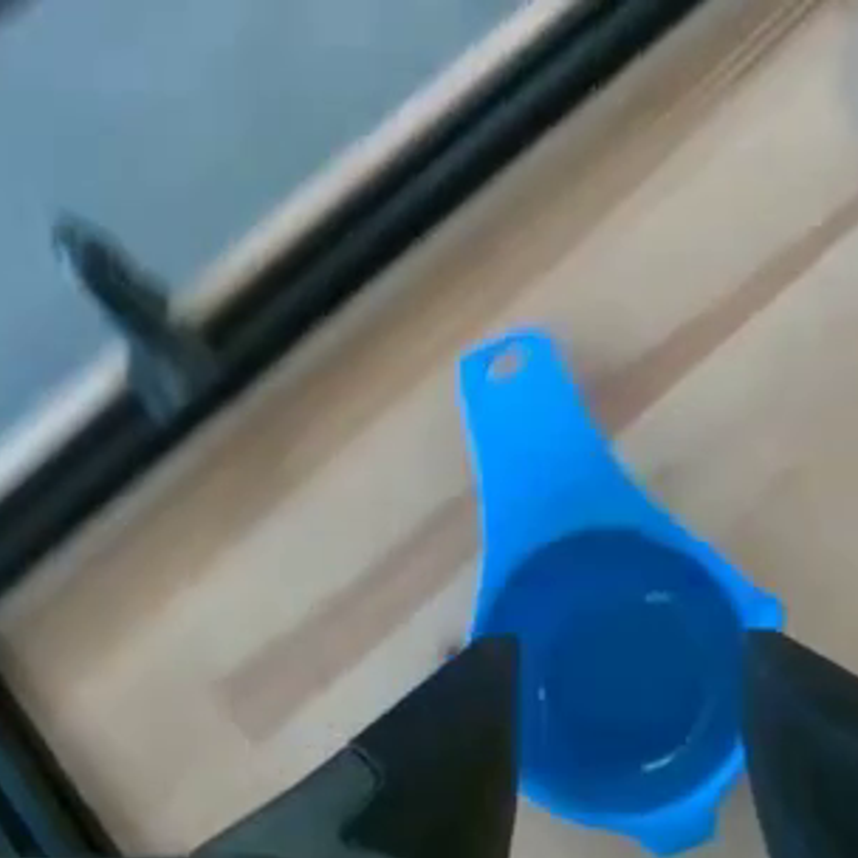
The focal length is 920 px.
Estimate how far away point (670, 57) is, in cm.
31.1
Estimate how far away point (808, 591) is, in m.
0.269
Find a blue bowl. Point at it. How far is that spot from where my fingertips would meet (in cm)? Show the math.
Where the fingertips would meet: at (641, 676), depth ≈ 11.0 cm
Blue bowl: at (613, 678), depth ≈ 24.5 cm
Forward = object depth - fingertip depth = 24.5 - 11.0 = 13.5 cm
Right of the fingertips ≈ 0.5 cm
Down from the fingertips ≈ 2.4 cm
Distance = √(forward² + right² + down²) = √(13.5² + 0.5² + 2.4²) = 13.7 cm
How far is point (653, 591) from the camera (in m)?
0.246
